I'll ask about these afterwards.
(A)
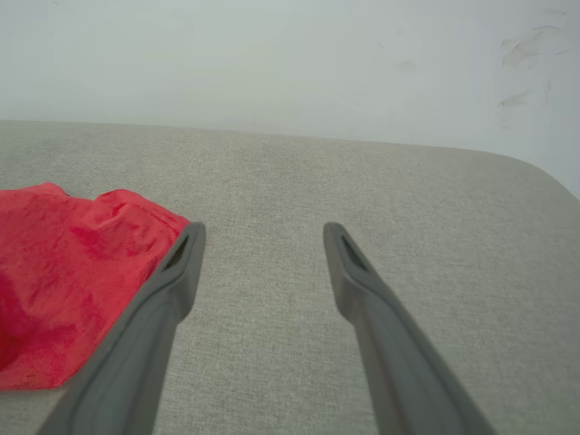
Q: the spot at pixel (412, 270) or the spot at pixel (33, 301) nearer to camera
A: the spot at pixel (33, 301)
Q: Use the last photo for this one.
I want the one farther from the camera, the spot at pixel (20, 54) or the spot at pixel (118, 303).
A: the spot at pixel (20, 54)
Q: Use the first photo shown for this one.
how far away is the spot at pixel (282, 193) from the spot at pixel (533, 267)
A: roughly 23 cm
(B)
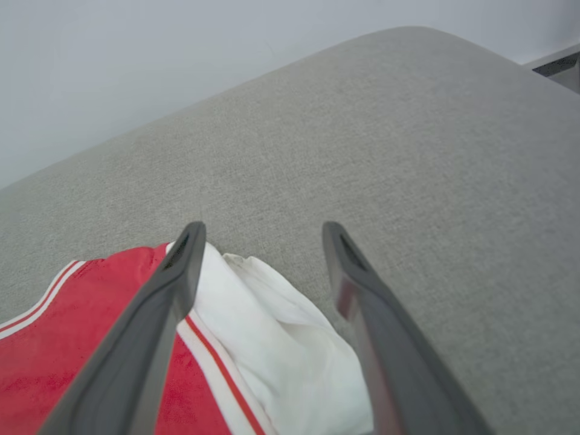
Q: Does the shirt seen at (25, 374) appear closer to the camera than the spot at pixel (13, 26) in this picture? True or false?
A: true
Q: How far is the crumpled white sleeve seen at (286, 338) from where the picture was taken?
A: roughly 15 cm
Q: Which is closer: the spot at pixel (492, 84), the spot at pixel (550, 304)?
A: the spot at pixel (550, 304)
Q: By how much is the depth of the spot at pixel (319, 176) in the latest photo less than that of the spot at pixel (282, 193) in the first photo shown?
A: 8 cm
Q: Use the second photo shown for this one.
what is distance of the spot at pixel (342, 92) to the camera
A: roughly 30 cm
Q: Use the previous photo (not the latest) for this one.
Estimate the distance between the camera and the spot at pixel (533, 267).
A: roughly 27 cm
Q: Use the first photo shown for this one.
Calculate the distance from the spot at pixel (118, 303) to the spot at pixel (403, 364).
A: roughly 20 cm
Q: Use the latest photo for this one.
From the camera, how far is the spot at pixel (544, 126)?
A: roughly 22 cm
